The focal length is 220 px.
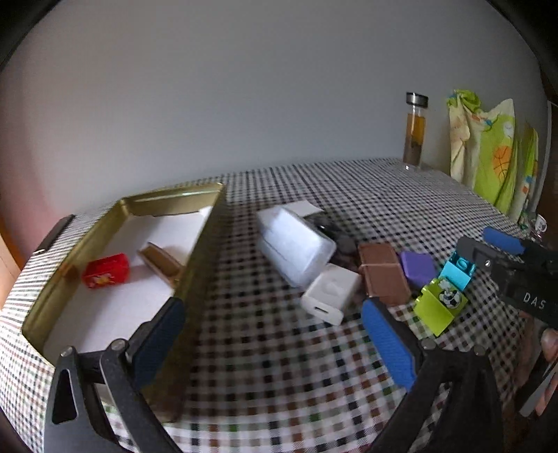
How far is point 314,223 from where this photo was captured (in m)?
0.224

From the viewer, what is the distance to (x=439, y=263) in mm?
197

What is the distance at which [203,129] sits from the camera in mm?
405

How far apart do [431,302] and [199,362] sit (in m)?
0.192

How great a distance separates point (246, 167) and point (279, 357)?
0.428 meters

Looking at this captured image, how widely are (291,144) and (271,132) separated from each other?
2.17 inches

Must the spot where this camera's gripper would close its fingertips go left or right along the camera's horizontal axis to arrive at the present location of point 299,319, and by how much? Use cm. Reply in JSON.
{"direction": "right", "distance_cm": 2.3}

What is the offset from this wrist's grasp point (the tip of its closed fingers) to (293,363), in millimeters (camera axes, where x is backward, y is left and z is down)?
(-5, -15, 57)

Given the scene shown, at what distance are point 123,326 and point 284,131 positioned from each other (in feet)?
1.535

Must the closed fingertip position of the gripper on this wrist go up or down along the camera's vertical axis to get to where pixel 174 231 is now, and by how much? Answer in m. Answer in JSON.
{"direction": "up", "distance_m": 0.044}

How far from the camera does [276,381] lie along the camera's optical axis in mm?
125

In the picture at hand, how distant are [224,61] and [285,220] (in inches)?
15.32

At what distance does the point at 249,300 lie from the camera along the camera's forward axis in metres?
0.186

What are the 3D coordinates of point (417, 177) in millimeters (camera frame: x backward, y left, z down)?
(-423, -357, -150)

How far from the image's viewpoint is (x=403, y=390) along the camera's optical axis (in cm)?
10.2

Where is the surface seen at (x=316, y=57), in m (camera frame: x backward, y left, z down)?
(-0.345, -0.098, -0.406)

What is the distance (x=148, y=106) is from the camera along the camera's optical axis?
0.341 m

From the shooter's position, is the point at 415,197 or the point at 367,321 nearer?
the point at 367,321

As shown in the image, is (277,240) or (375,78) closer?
(277,240)

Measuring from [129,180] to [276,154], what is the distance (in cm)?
36.8

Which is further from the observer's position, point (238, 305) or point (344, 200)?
point (344, 200)

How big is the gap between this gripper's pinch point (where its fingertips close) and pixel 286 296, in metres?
0.061

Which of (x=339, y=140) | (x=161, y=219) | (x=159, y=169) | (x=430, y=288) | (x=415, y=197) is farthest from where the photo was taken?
(x=339, y=140)

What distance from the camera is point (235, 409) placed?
10.7cm

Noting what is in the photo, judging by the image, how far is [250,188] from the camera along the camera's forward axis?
0.385 meters

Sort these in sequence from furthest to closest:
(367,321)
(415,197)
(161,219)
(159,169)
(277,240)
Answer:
(159,169) → (415,197) → (161,219) → (277,240) → (367,321)

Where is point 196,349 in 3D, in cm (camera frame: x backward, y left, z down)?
(-14.6, 6.1, 9.0)
